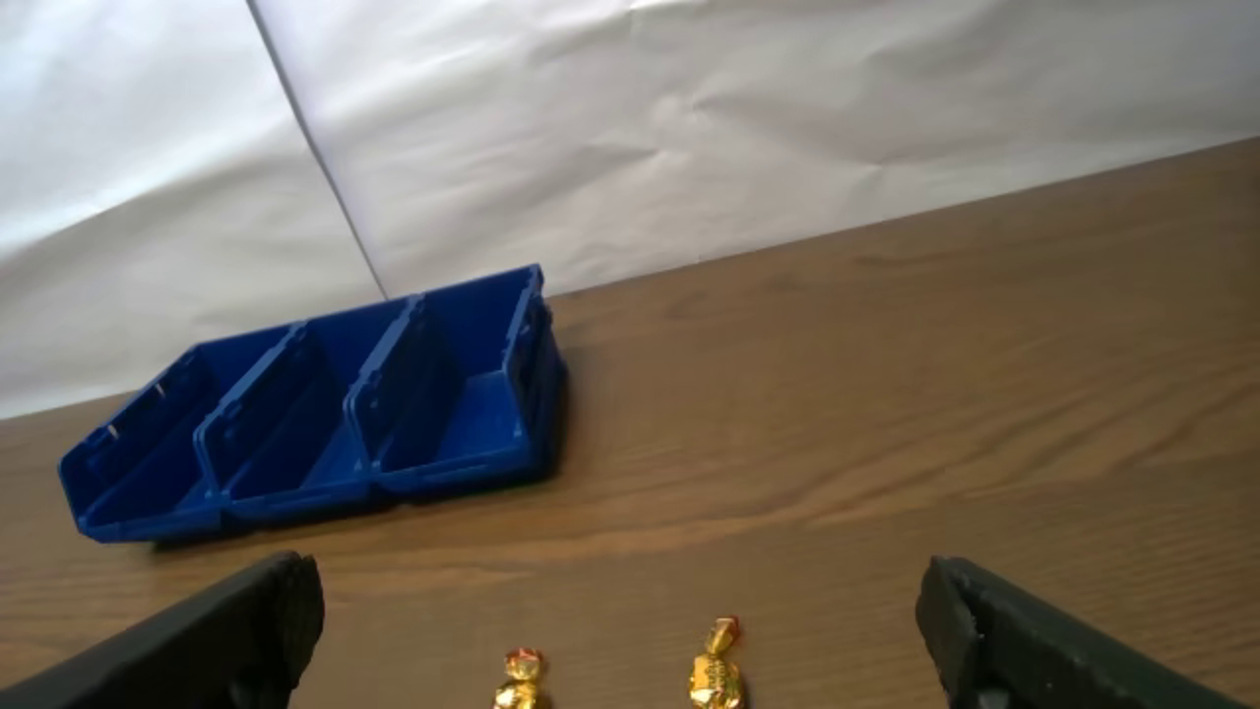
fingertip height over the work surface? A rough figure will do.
0.17 meters
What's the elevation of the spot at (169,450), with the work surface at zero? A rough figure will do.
0.04 meters
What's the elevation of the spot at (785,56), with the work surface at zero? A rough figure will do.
0.16 meters
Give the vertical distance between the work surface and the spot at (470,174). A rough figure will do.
0.13 meters
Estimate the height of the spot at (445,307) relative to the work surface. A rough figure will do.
0.07 meters
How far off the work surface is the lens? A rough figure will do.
0.24 meters
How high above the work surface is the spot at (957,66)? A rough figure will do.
0.12 meters
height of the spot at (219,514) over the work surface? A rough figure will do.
0.03 meters
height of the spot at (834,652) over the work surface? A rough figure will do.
0.00 meters
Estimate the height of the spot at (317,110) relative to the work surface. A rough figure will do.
0.21 meters
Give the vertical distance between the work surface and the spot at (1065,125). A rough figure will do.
0.05 meters
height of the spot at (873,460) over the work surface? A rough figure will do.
0.00 meters
